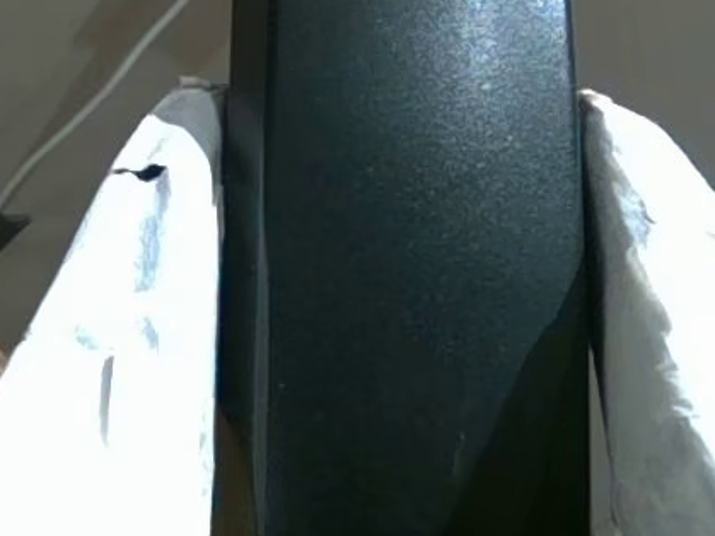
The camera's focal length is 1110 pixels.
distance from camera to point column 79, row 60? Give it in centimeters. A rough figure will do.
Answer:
Its depth is about 81 cm.
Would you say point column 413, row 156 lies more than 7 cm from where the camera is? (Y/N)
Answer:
Y.
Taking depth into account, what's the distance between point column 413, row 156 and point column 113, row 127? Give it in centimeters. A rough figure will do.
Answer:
I'd say 86 cm.
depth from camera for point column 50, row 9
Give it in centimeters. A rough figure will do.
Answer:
That's 73 cm.
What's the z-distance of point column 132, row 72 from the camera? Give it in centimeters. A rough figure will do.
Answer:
I'd estimate 87 cm.
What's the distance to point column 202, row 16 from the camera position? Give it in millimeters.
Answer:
Somewhere near 865 mm.
